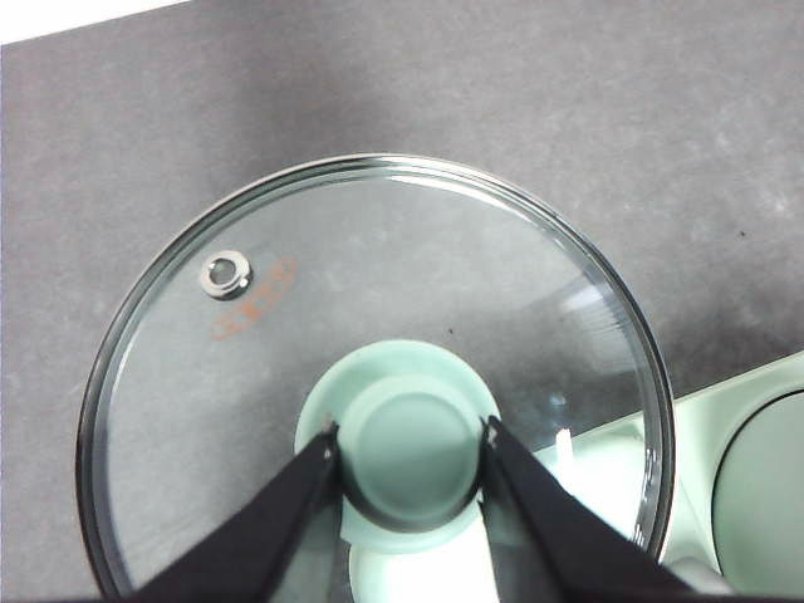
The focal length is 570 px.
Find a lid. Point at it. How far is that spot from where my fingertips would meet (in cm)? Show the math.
Where the fingertips would meet: at (415, 439), depth: about 12.3 cm
Lid: at (339, 256), depth: about 15.6 cm
Ahead = object depth - fingertip depth = 15.6 - 12.3 = 3.3 cm
Right of the fingertips: about -2.1 cm
Down from the fingertips: about -4.2 cm
Distance = sqrt(ahead^2 + right^2 + down^2) = sqrt(3.3^2 + (-2.1)^2 + (-4.2)^2) = 5.7 cm
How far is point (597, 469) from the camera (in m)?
0.246
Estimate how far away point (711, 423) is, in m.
0.317
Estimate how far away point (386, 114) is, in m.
0.407
